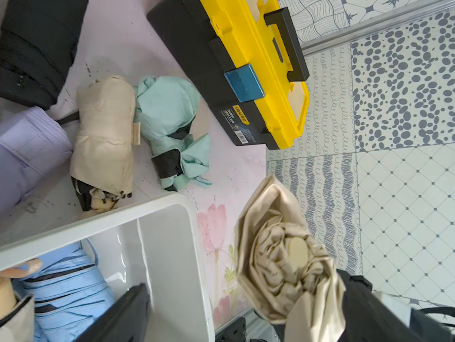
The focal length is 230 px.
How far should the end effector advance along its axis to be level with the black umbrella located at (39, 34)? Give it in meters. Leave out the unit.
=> 0.223
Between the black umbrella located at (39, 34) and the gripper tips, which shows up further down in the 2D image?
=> the gripper tips
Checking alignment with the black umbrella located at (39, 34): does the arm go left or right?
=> left
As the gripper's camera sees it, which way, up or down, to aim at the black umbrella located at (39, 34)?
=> up
